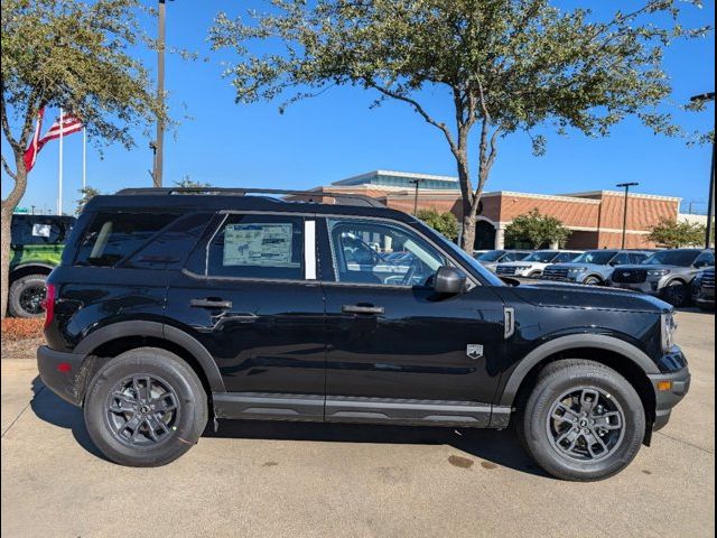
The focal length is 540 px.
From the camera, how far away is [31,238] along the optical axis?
357 inches

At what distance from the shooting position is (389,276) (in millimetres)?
3809

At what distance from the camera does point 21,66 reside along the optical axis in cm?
634

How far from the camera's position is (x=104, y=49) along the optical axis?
23.0 ft

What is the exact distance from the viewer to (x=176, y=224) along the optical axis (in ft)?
12.7

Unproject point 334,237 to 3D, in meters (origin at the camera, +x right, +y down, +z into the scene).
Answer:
(-0.17, -0.23, 3.85)

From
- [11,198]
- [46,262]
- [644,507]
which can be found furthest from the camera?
[46,262]

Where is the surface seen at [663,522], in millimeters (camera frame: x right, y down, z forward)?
(1815, 1509, 3182)

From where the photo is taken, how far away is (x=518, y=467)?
385 centimetres

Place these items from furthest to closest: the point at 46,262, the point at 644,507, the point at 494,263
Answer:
the point at 494,263 → the point at 46,262 → the point at 644,507

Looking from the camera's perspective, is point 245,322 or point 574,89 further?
point 574,89

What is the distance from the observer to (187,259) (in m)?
3.78

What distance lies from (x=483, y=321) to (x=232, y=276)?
5.74 ft

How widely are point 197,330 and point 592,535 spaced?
8.91 ft

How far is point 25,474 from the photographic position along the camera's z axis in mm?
3539

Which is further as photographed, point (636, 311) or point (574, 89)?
point (574, 89)

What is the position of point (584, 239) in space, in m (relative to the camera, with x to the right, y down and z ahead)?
(25.43, -3.34, 60.28)

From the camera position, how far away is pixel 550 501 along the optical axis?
11.1ft

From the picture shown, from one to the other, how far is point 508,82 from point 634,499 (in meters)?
6.64

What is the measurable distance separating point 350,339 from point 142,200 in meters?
1.87

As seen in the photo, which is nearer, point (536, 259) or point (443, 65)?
point (443, 65)

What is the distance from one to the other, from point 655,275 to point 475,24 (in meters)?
10.7

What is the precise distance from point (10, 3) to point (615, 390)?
7.39 meters
